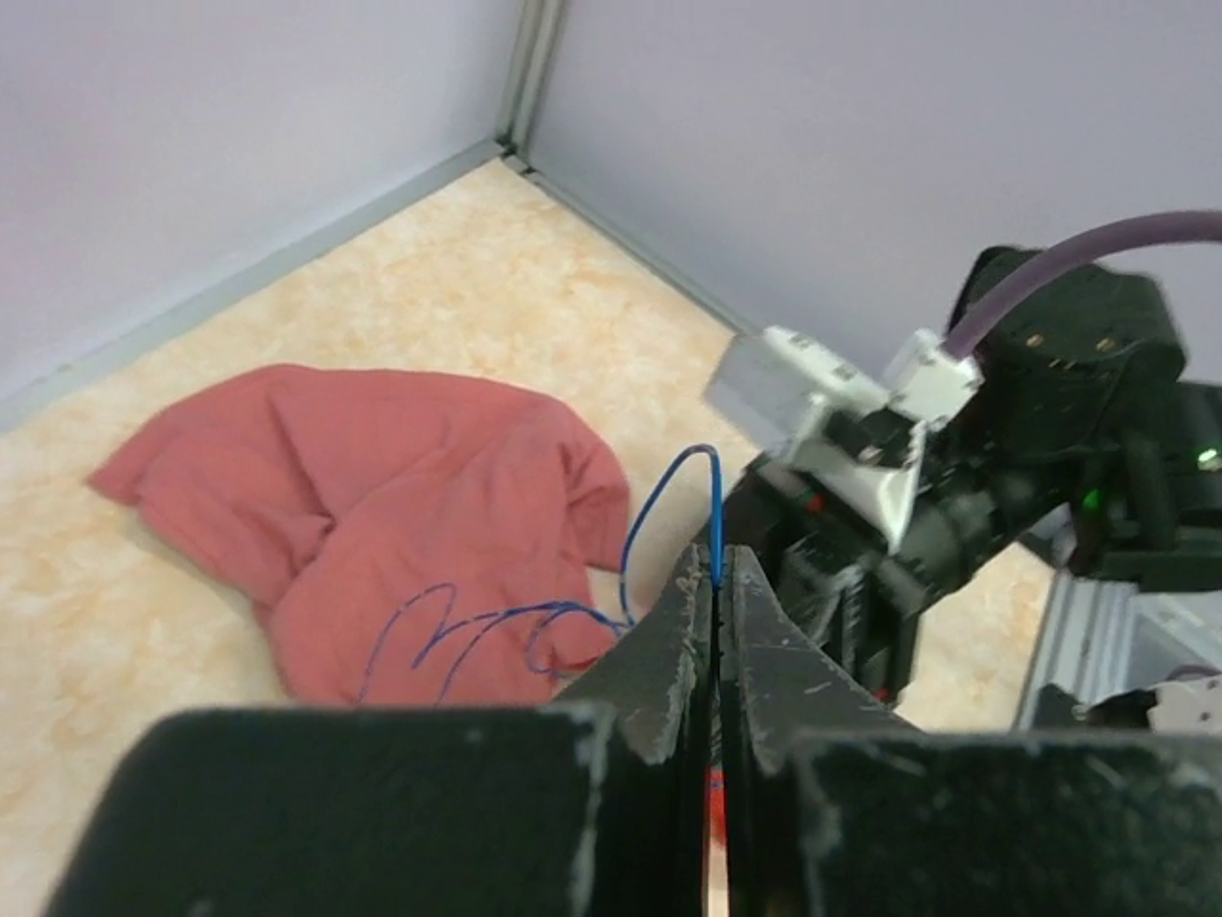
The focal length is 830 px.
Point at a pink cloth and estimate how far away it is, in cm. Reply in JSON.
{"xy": [348, 486], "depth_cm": 55.7}
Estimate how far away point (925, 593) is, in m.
0.273
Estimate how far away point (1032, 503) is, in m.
0.313
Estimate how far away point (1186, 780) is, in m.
0.032
